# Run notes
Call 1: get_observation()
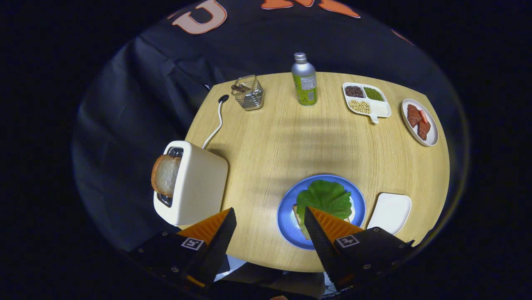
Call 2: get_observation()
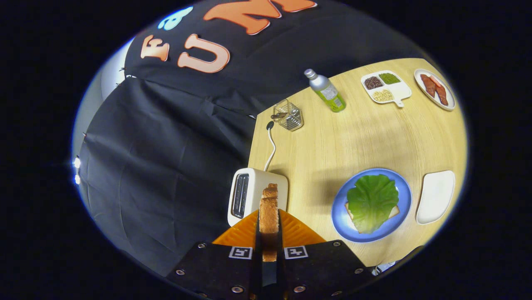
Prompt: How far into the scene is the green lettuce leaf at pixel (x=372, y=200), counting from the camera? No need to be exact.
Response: ~23 cm

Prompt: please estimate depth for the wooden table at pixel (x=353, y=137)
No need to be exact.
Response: ~34 cm

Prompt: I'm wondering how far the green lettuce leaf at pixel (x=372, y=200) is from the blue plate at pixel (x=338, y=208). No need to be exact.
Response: ~9 cm

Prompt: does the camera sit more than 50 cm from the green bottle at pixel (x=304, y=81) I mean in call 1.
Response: nope

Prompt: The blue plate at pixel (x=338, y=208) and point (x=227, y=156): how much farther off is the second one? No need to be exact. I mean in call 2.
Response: ~67 cm

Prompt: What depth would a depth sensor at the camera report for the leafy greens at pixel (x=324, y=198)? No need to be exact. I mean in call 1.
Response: ~27 cm

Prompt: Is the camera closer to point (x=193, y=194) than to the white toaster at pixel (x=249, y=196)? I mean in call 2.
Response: nope

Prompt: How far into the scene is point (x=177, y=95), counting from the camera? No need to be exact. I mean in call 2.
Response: ~72 cm

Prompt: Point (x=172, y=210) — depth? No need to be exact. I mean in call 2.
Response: ~59 cm

